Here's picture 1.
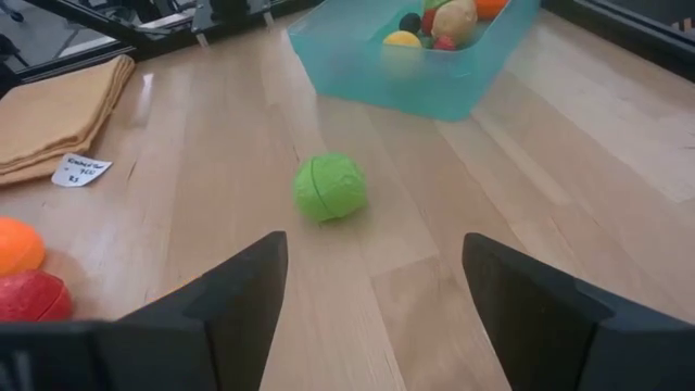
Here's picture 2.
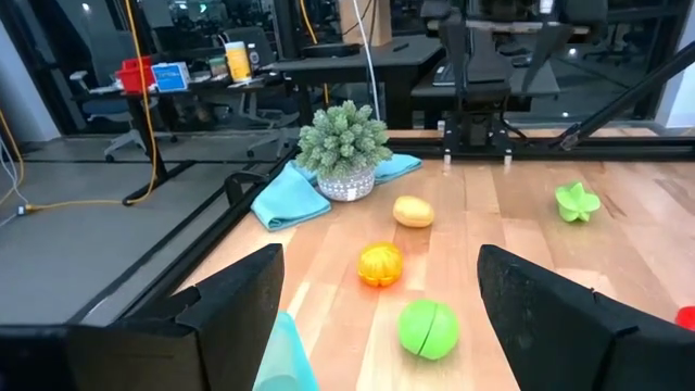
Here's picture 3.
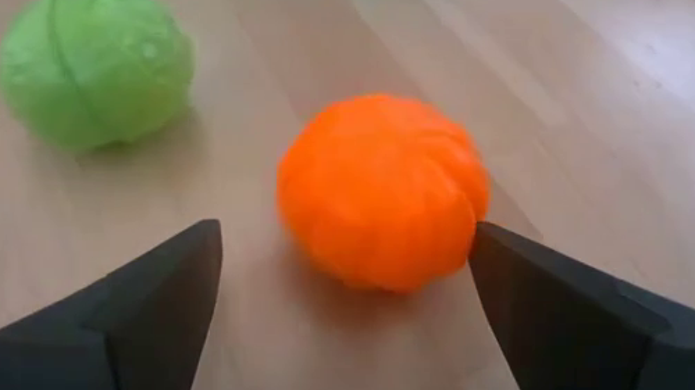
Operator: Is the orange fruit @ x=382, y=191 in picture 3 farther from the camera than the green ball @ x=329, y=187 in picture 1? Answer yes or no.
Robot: no
